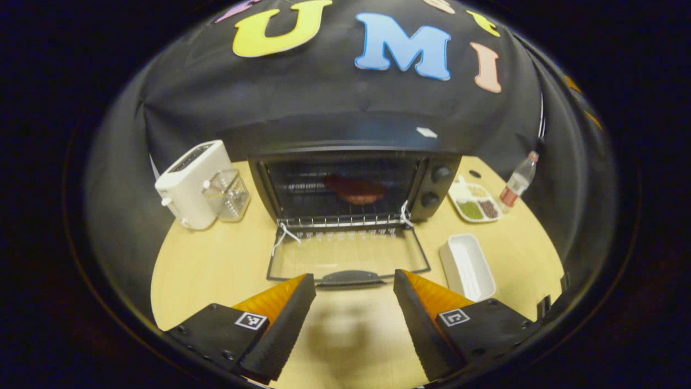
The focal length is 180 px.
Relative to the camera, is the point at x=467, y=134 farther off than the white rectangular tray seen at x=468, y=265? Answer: Yep
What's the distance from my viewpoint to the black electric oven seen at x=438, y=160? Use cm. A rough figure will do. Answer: 25 cm
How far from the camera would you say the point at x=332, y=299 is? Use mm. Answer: 237 mm
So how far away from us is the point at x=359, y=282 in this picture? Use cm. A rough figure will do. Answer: 23 cm
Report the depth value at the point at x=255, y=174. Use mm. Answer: 260 mm
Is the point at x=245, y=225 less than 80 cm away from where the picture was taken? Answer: Yep
